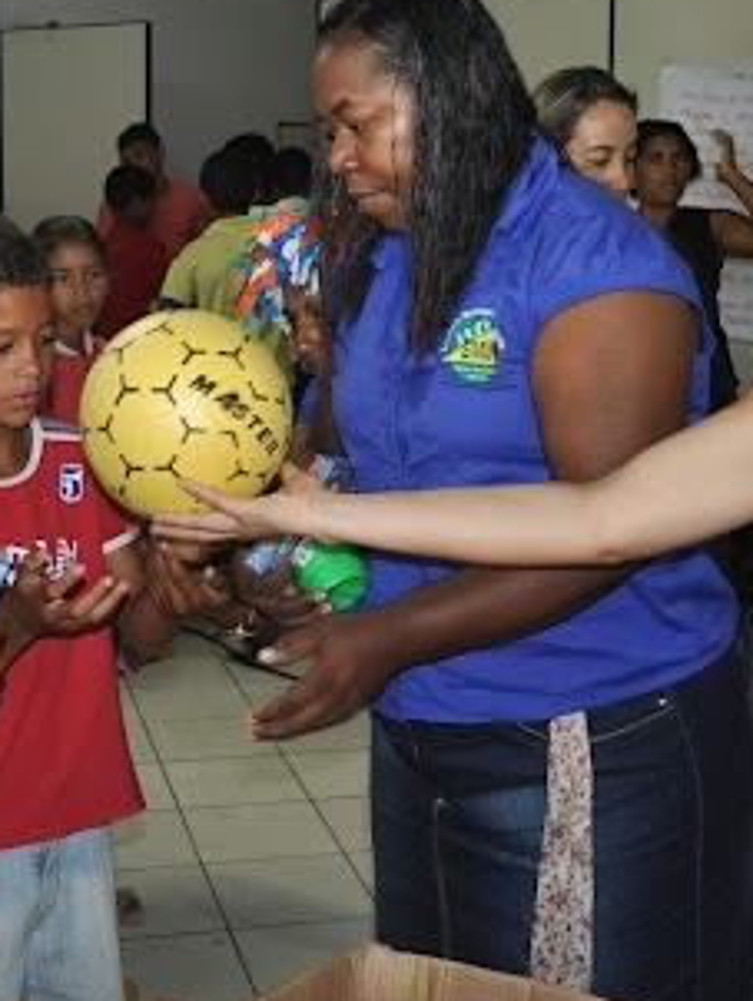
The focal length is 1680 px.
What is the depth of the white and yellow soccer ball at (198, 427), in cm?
198.0
